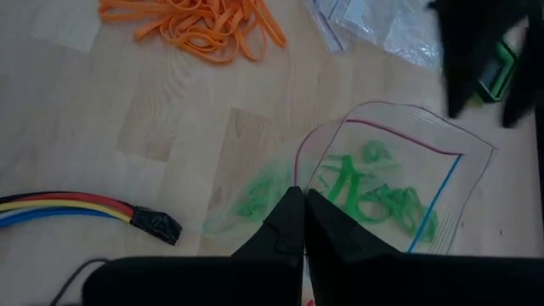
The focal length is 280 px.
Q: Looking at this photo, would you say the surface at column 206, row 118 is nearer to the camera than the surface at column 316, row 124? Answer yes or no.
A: yes
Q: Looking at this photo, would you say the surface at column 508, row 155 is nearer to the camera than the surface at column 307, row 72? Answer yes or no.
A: no
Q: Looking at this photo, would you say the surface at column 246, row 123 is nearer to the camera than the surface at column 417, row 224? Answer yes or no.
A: yes
